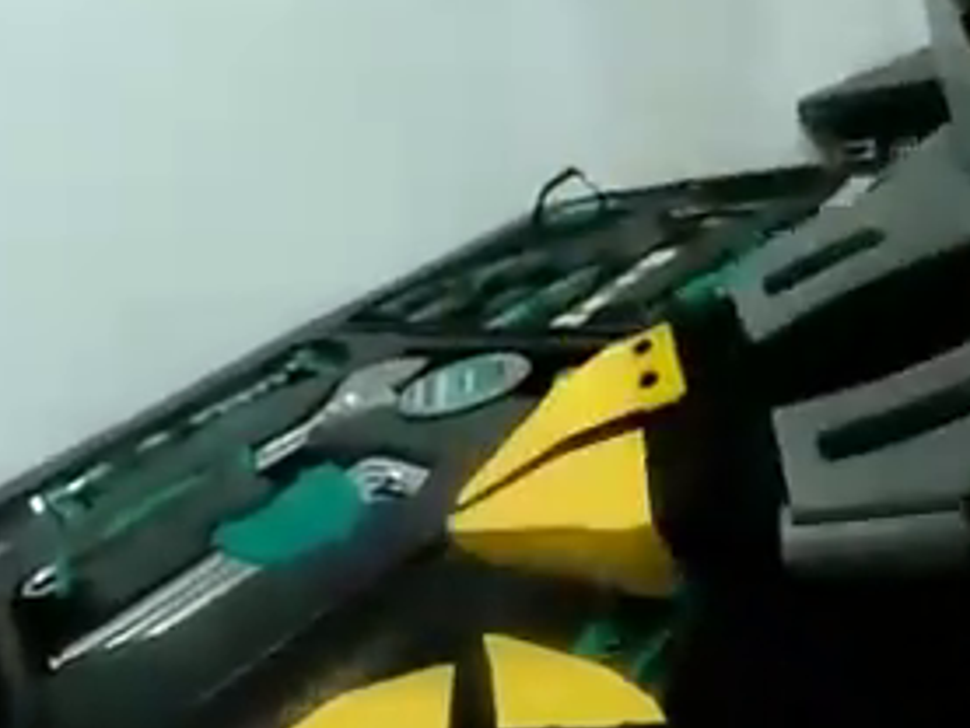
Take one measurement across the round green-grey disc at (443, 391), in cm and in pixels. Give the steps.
True size ≈ 5.5 cm
Endpoints: (396, 407), (529, 363)
Size in pixels = √((529 − 396)² + (407 − 363)²) = 140 px
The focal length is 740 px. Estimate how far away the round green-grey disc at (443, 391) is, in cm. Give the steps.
Depth = focal length × true size / size in pixels = 740 × 5.5 / 140 = 29.1 cm
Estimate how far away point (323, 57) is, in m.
0.685
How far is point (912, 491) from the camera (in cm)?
8.8
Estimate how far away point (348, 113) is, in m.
0.708
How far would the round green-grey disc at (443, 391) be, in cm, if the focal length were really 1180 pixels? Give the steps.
Depth = focal length × true size / size in pixels = 1180 × 5.5 / 140 = 46.4 cm
